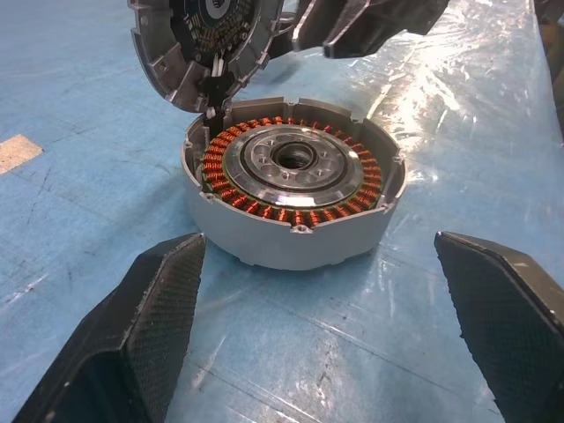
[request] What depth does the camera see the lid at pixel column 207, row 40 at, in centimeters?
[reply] 13.9 cm
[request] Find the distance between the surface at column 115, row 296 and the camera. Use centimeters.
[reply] 6.7 cm
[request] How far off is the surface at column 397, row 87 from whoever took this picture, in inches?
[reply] 10.9 in
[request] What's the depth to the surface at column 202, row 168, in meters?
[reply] 0.141 m
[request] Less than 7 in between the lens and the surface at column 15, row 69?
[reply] no
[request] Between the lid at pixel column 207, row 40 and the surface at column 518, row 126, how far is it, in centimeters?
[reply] 23.3 cm
